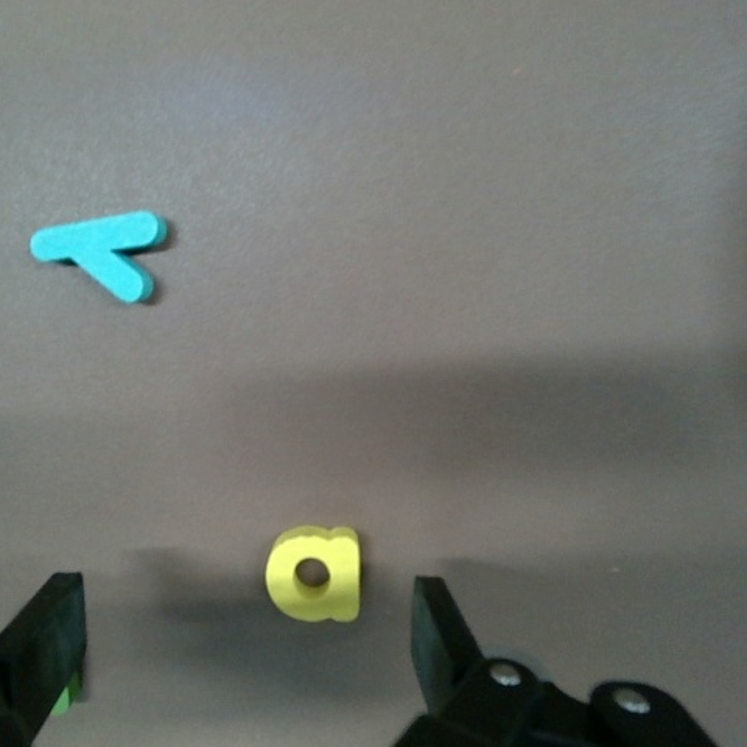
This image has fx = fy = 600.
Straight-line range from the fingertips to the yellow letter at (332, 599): 0.021 m.
